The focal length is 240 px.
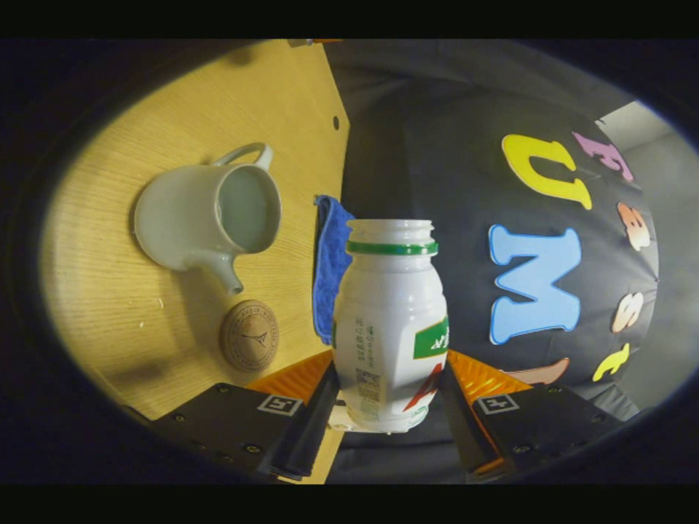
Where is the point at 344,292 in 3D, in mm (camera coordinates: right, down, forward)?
(-2, 15, 103)

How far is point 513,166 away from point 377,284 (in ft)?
2.072

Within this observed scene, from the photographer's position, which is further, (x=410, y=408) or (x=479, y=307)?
(x=479, y=307)

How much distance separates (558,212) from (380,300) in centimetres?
65.4

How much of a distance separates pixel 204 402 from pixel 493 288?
0.555 meters

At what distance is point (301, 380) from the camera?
0.325 feet

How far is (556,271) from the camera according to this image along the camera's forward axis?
0.430 m

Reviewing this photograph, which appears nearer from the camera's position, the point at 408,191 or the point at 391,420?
the point at 391,420

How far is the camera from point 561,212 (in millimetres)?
437

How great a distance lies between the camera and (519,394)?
61mm

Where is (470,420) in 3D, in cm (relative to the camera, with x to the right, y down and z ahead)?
(4.2, 6.4, 5.9)

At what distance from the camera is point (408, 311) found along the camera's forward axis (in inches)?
3.54

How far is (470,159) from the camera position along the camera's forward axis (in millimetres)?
502

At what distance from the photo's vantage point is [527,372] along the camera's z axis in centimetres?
42.8

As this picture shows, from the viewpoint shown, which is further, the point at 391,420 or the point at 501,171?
the point at 501,171

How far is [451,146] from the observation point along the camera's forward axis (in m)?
0.513

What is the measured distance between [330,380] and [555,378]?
0.733 m
